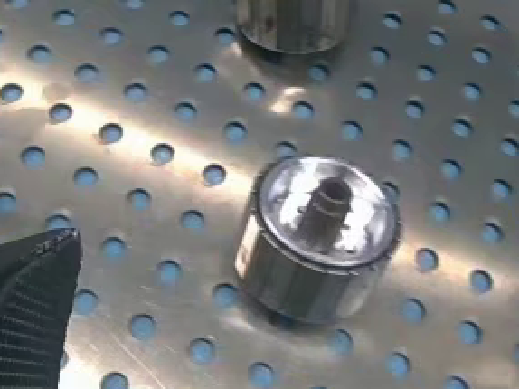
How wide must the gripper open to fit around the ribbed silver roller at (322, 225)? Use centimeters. 3.5
